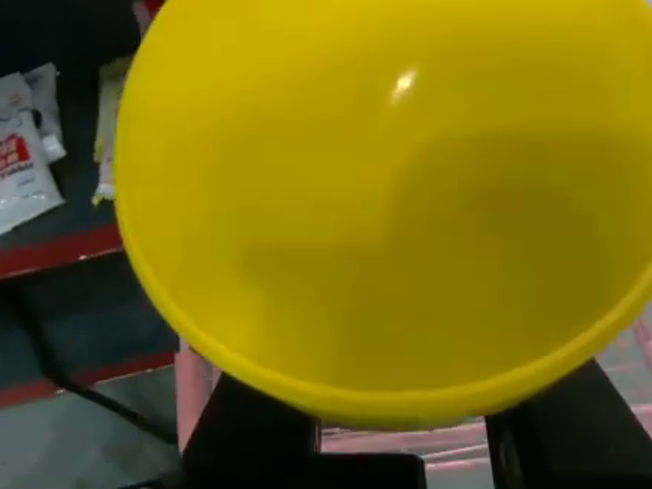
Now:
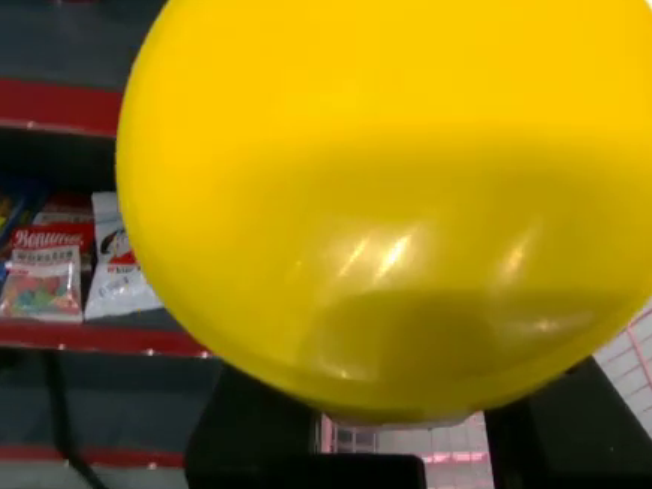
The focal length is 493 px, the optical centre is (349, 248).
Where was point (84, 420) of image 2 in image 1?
[68, 348]
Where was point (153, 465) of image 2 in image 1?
[150, 370]
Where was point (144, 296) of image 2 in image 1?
[22, 207]
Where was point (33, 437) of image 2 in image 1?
[26, 376]
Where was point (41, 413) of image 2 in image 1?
[24, 353]
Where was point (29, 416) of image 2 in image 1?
[14, 359]
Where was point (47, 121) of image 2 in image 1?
out of view
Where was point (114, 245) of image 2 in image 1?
out of view
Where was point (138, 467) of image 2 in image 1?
[138, 375]
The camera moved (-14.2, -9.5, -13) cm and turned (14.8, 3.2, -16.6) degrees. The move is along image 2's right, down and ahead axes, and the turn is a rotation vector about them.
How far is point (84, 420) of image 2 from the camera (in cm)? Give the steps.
Same point in image 1: (68, 348)
Lens distortion: small
Without the rotation = (68, 348) rotated by (-14.8, -3.2, 16.6) degrees = (-29, 394)
Shift in x = -29 - 84 = -113 px
Pixels from centre = -29 - 349 = -378 px
Depth = (focal length * move right - pixels from centre * move ahead) / shift = (493 * (-14.2) - (-378) * (-13)) / (-113) = (-7000.6 - 4914) / (-113) = -11914.6 / (-113) = 105.4 cm
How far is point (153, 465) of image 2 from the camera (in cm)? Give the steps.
Same point in image 1: (150, 370)
Lens distortion: small
Without the rotation = (150, 370) rotated by (-14.8, -3.2, 16.6) degrees = (48, 444)
Shift in x = 48 - 153 = -105 px
Pixels from centre = 48 - 349 = -301 px
Depth = (focal length * move right - pixels from centre * move ahead) / shift = (493 * (-14.2) - (-301) * (-13)) / (-105) = (-7000.6 - 3913) / (-105) = -10913.6 / (-105) = 103.9 cm
